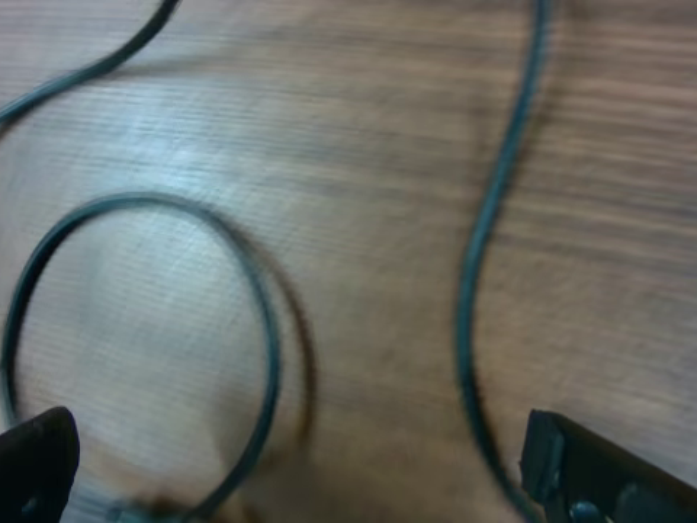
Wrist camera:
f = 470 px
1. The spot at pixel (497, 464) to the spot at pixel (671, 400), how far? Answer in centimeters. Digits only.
4
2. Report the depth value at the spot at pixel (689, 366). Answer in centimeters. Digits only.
11
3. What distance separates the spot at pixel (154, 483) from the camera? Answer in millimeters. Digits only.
128
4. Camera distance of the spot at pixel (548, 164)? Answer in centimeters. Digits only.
11
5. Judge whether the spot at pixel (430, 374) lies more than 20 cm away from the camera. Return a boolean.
false
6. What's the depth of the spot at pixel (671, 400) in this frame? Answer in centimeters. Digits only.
11
